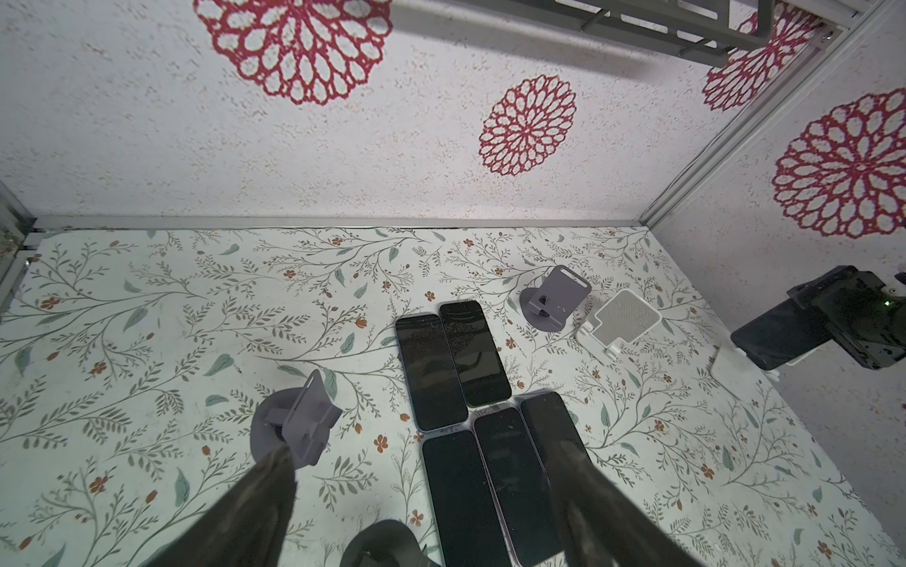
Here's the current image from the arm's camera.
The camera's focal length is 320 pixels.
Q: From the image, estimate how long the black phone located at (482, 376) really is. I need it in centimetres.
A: 14.5 centimetres
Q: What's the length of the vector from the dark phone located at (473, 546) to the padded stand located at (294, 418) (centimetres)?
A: 22.8 centimetres
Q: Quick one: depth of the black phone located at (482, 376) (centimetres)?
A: 44.0 centimetres
